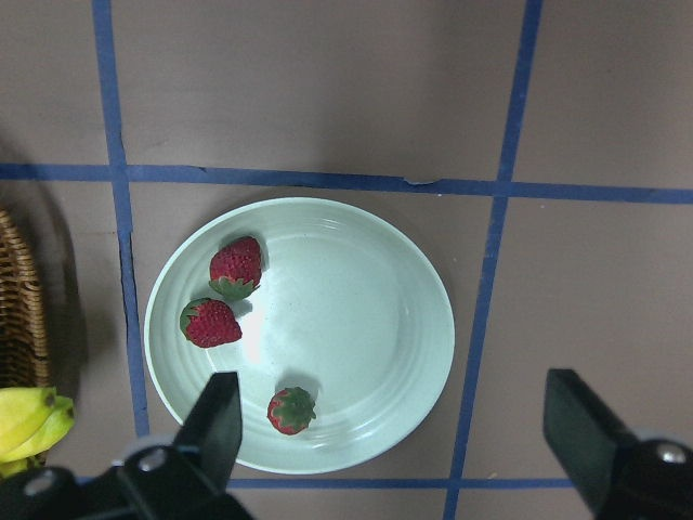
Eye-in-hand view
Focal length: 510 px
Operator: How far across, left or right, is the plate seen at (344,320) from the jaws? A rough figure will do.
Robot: 0.02 m to the left
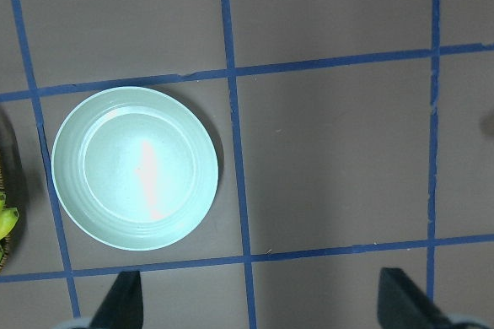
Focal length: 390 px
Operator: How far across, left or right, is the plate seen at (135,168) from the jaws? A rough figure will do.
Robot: 0.14 m to the left
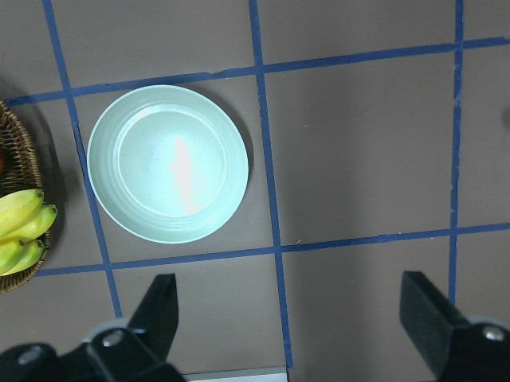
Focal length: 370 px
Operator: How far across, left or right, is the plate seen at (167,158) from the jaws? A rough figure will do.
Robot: 0.14 m to the left
